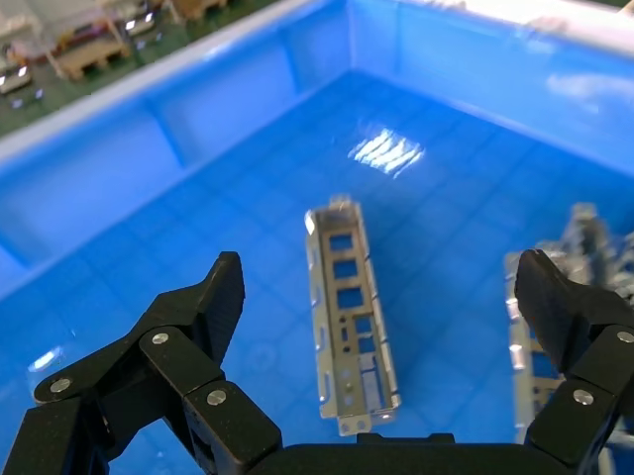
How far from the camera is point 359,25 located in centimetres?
39.9

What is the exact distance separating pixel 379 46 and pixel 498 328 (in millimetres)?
286

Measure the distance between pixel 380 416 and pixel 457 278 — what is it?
0.10 meters

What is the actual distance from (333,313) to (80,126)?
0.20 metres

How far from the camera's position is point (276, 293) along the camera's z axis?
26.0cm

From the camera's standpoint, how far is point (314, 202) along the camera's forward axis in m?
0.31

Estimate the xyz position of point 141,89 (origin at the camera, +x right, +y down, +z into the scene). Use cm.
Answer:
(-11.5, -9.8, 29.5)

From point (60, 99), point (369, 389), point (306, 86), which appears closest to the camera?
point (369, 389)

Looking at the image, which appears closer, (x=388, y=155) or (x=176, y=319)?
(x=176, y=319)

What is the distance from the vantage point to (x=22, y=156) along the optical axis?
26.4cm

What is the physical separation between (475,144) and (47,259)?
1.025 ft

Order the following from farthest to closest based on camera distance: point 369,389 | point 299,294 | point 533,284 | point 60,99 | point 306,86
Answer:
point 60,99 → point 306,86 → point 299,294 → point 369,389 → point 533,284

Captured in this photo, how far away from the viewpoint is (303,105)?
38.8 cm

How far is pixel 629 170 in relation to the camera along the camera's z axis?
0.924 feet

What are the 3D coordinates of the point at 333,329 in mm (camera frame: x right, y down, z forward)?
(9, 47, 221)

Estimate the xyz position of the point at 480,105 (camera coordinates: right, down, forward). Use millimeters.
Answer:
(136, -110, 348)

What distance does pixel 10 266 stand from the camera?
0.28 meters

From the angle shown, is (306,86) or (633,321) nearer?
(633,321)

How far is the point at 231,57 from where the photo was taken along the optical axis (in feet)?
1.08

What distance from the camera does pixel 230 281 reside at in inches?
5.74

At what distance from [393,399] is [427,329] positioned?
0.175ft

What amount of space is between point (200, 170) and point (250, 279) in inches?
4.68

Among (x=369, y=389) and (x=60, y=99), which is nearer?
(x=369, y=389)
